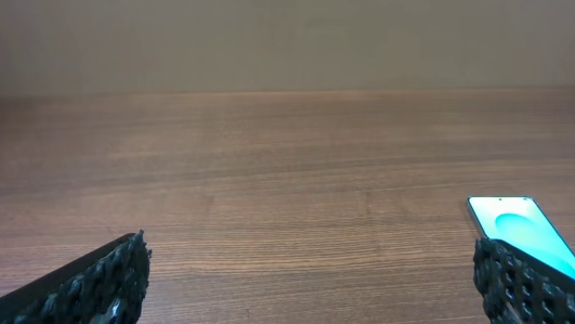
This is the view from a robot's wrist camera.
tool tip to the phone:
0.313 meters
